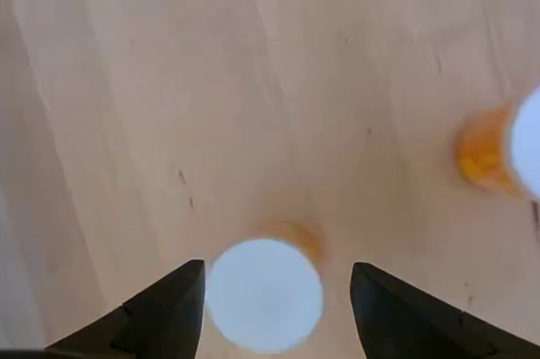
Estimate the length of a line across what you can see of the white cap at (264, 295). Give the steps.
True size ≈ 4.3 cm
Endpoints: (264, 239), (264, 352)
Apparent size = 352 − 239 = 113 px
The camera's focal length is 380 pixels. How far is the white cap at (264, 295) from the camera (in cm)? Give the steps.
Distance = focal length × true size ÷ apparent size = 380 × 4.3 ÷ 113 = 14.5 cm
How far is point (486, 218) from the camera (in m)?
0.182
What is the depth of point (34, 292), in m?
0.247
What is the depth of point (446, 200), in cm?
18.5
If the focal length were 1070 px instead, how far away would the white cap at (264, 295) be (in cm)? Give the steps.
Distance = focal length × true size ÷ apparent size = 1070 × 4.3 ÷ 113 = 40.7 cm
